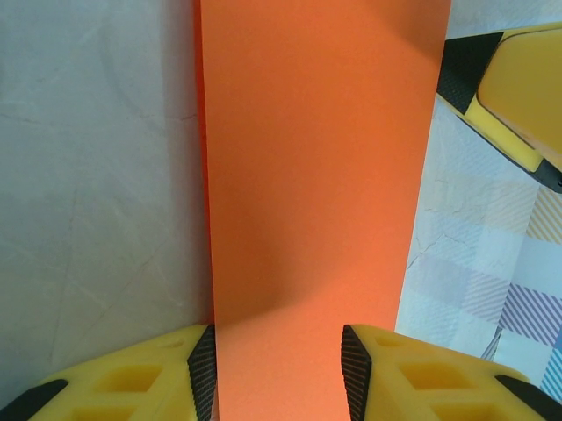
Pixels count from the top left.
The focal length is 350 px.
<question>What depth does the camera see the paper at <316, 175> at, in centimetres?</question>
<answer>10.3 cm</answer>
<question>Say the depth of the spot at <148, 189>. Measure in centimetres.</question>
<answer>7.1 cm</answer>
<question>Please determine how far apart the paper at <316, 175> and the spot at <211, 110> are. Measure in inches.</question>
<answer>1.6 in</answer>
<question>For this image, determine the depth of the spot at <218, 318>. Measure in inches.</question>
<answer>3.6 in</answer>
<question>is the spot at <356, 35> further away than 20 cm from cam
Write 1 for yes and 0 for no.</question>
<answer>0</answer>
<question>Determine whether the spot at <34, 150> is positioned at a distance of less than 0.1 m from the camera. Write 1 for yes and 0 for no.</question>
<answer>1</answer>
